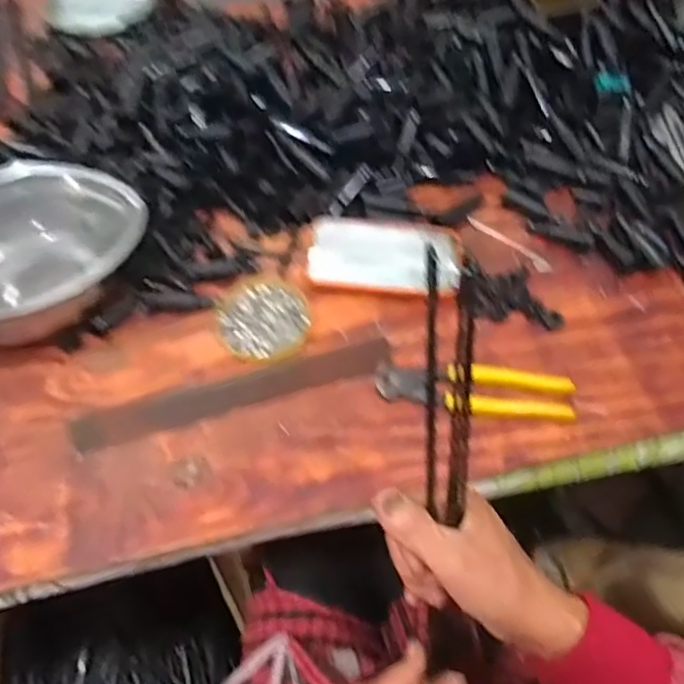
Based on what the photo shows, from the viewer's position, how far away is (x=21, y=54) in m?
0.80

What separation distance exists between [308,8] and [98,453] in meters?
0.64

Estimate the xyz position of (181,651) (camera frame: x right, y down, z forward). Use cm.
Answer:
(-24.7, 48.7, 97.7)

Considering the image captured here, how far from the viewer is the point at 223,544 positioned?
488 millimetres

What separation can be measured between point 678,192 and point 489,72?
0.25 metres

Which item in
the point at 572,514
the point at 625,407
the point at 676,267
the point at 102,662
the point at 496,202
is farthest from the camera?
the point at 572,514

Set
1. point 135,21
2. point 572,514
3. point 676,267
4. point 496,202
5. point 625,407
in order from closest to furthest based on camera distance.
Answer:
point 625,407, point 676,267, point 496,202, point 135,21, point 572,514

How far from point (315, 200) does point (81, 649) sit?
82.4cm

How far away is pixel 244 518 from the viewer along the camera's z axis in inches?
19.33

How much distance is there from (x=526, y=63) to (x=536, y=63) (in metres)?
0.01

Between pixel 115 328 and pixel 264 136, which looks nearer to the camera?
pixel 115 328

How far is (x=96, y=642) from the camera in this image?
993mm

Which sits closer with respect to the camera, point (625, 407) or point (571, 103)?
point (625, 407)

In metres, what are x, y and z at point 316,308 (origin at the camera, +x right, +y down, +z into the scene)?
(-0.021, -0.030, 0.574)

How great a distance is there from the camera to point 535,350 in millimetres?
534

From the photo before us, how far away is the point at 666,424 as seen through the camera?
19.63 inches

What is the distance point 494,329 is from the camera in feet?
1.80

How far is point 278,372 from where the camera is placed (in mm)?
547

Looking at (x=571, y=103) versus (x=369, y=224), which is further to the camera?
(x=571, y=103)

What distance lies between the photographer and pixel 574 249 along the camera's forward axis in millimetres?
595

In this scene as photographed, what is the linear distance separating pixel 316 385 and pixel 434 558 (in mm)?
222

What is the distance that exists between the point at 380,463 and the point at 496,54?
48.7 cm

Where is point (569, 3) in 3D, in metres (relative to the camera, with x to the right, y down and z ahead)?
(0.287, -0.426, 0.750)
